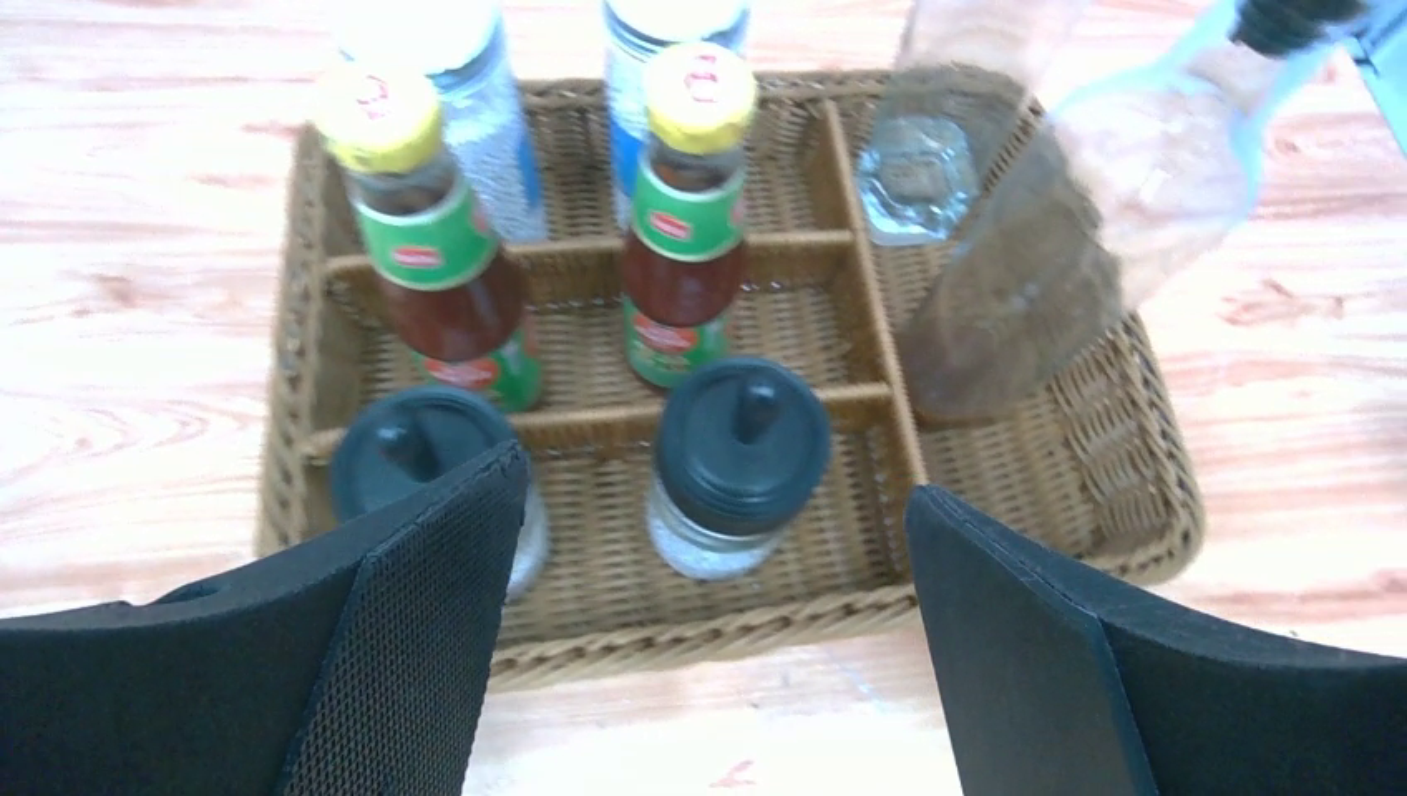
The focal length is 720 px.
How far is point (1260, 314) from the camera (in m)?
0.43
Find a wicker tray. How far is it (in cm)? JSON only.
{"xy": [1072, 468], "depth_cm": 37.2}
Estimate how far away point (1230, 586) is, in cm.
36.9
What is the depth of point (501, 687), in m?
0.27
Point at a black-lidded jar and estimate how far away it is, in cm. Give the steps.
Position in the image: (745, 423)
Endpoints: (656, 444), (810, 495)
Apparent size = √((810 - 656)² + (495 - 444)²) = 162 px
Real size ≈ 5.6 cm
Distance = focal length · real size / apparent size = 720 · 5.6 / 162 = 24.9 cm
